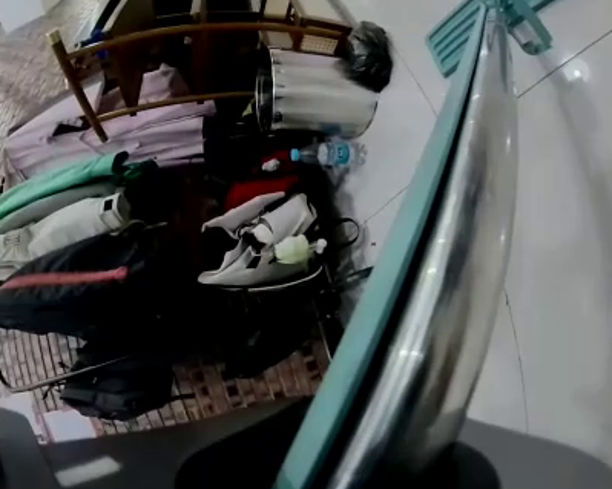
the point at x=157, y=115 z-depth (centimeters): 79
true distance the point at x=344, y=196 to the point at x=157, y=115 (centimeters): 78
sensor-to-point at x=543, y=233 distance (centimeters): 26
